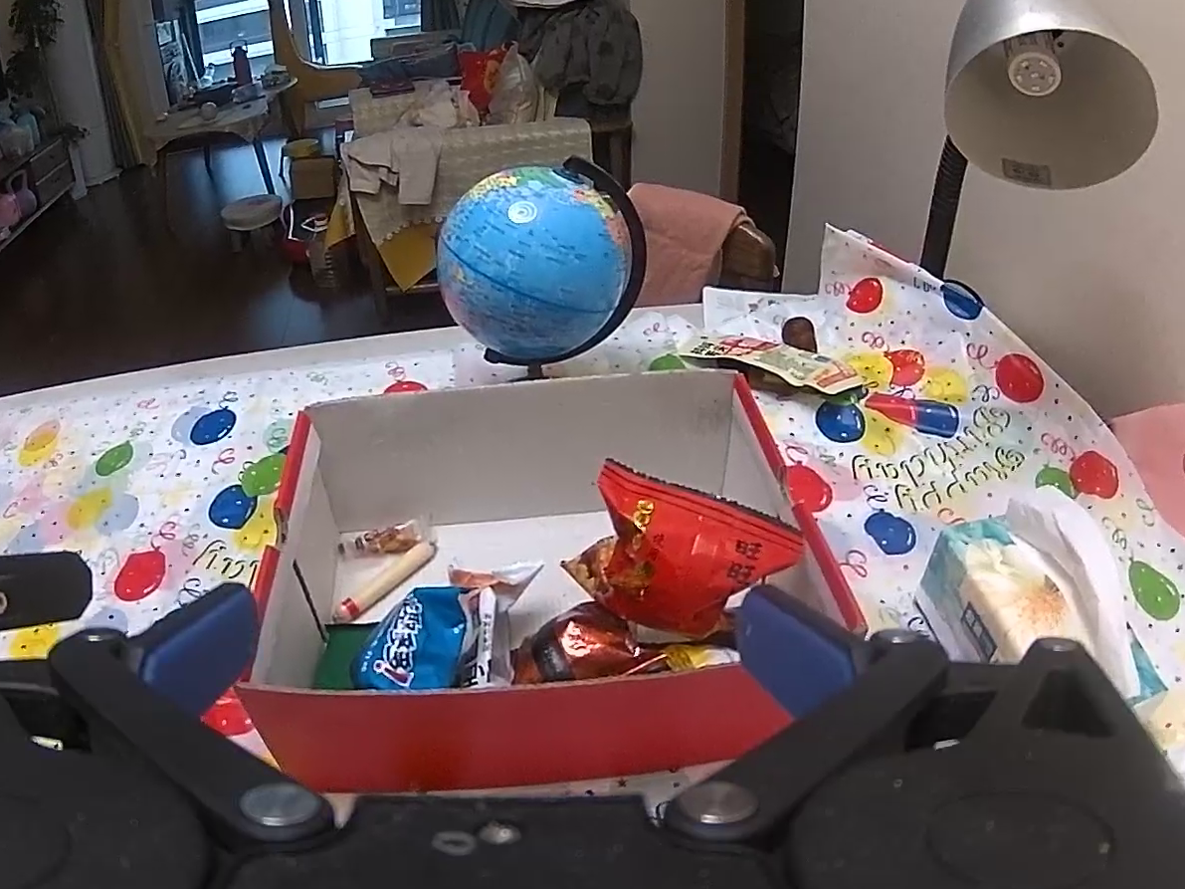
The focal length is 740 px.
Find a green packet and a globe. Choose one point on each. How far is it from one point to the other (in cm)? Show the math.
Green packet: at (808, 370), depth ≈ 58.0 cm
Globe: at (531, 253), depth ≈ 46.6 cm
Gap across the image ≈ 24.5 cm
Depth gap = 58.0 - 46.6 = 11.4 cm
Distance = √(gap across the image² + depth gap²) = √(24.5² + 11.4²) = 27.0 cm
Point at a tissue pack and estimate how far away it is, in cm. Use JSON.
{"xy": [991, 585], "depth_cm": 33.3}
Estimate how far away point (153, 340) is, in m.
2.310
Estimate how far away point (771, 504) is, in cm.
39.5
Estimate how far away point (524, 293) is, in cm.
47.4
